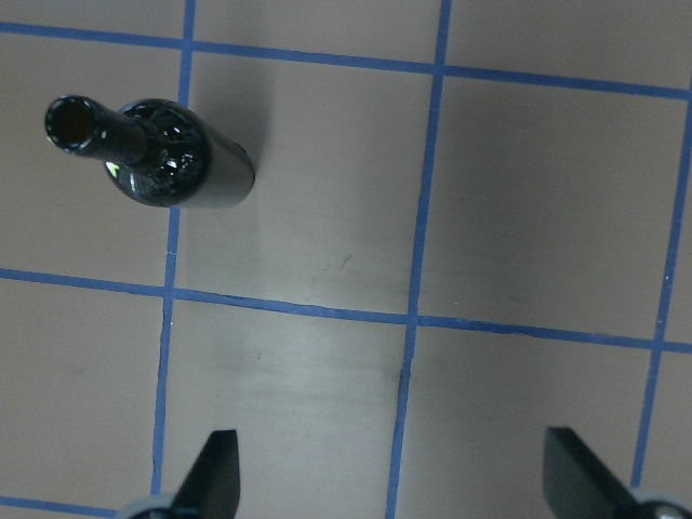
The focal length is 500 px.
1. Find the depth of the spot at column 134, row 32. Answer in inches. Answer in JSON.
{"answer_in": 18.7}
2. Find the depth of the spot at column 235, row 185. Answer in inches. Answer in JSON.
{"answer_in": 16.4}
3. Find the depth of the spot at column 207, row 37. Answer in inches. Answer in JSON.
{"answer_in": 18.7}
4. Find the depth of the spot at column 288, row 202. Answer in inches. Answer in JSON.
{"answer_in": 19.1}
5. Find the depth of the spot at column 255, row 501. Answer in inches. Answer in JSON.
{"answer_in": 20.2}
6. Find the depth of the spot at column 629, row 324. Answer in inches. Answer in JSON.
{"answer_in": 19.2}
